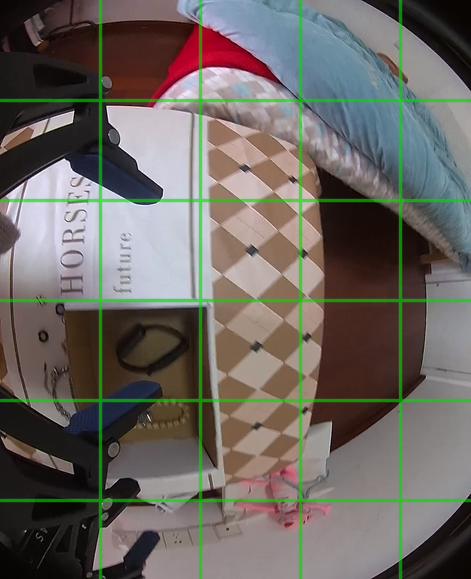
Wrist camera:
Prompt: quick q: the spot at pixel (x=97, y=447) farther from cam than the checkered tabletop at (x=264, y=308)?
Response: No.

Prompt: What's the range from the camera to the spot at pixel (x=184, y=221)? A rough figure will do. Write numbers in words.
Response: Two hundred forty-eight millimetres.

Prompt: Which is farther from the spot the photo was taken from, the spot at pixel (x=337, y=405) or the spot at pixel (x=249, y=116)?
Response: The spot at pixel (x=337, y=405).

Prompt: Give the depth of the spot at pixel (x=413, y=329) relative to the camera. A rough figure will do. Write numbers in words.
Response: One thousand three hundred two millimetres.

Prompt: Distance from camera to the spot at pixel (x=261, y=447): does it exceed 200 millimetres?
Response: Yes.

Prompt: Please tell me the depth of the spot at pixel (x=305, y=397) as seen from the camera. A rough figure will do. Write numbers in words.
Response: Three hundred two millimetres.

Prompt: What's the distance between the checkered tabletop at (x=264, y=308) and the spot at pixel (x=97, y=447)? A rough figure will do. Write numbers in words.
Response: Two hundred forty-seven millimetres.

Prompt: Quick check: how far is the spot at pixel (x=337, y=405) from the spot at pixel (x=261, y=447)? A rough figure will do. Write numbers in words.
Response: Nine hundred thirty-six millimetres.

